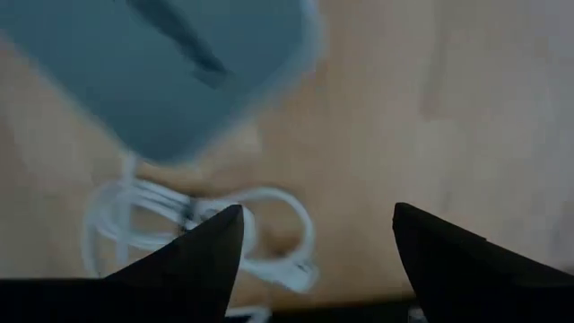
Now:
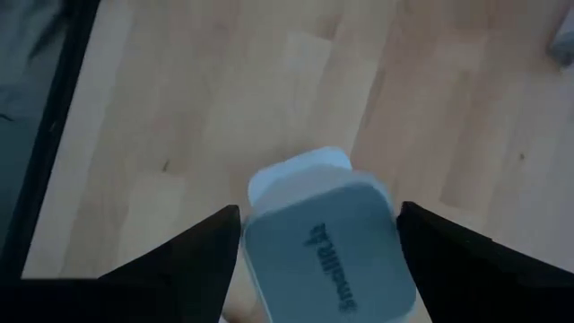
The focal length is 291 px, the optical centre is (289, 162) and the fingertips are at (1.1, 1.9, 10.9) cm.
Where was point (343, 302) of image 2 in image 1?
[200, 68]
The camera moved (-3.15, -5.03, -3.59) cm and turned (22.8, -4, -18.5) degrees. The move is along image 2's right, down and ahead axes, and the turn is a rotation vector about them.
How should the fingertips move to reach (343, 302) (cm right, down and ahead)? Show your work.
Same point in image 1: (200, 68)
Lens distortion: small
With the camera's turn undone = (200, 68) rotated by (-22.8, 4, 18.5) degrees = (240, 167)
Shift in y = 167 - 302 = -135 px
Pixels from centre = 167 - 162 = 5 px
Depth = (focal length * move down - pixels from centre * move ahead) / shift = (291 * (-5.03) - 5 * (-3.59)) / (-135) = (-1463.73 - (-17.95)) / (-135) = -1445.78 / (-135) = 10.7 cm
Right of the camera = (x - centre x) * depth / focal length = (343 - 289) * 10.7 / 291 = 2.0 cm
Down from the camera = (y - centre y) * depth / focal length = (302 - 162) * 10.7 / 291 = 5.1 cm
From the fingertips = (right, down, depth) - fingertips = (2.0, 5.1, 10.7) - (1.1, 1.9, 10.9) = (0.9, 3.2, -0.2) cm
If I closed now, would that point be between the fingertips? no
